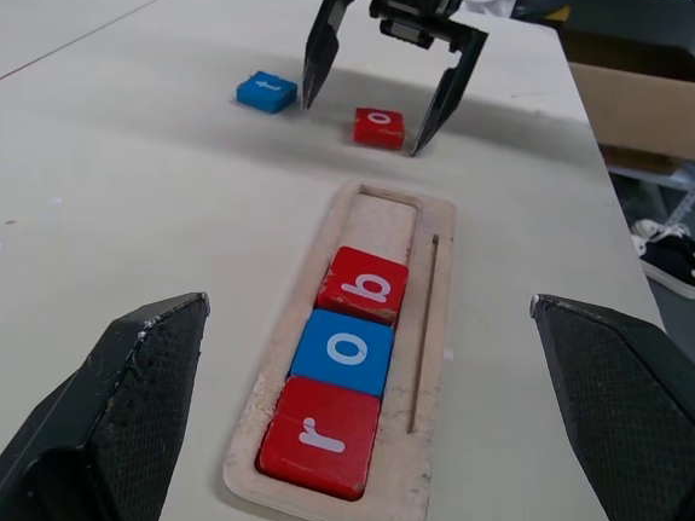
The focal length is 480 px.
required jaw opening for the blue tile seen at (345, 349) ... 1.2 inches.
the blue tile seen at (345, 349) or the wooden tray farther away ... The wooden tray.
